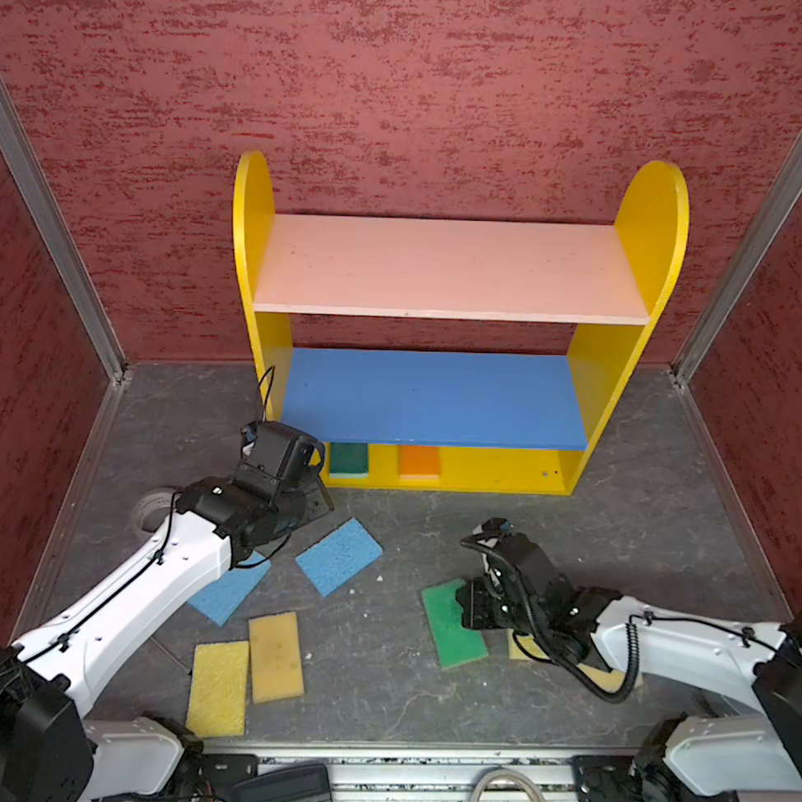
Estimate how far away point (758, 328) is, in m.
1.05
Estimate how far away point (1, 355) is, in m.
0.89
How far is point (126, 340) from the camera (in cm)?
122.8
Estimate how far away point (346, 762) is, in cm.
78.4
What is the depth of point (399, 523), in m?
1.00
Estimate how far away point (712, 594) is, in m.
0.93
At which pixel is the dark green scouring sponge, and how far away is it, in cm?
(349, 460), 105.6 cm
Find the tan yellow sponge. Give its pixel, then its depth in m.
(274, 641), 0.858 m
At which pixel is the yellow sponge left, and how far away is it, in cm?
(218, 708), 80.3 cm
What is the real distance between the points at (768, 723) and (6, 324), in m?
1.07
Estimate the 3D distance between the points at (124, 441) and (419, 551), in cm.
59.4
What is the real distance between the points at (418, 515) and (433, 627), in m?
0.20
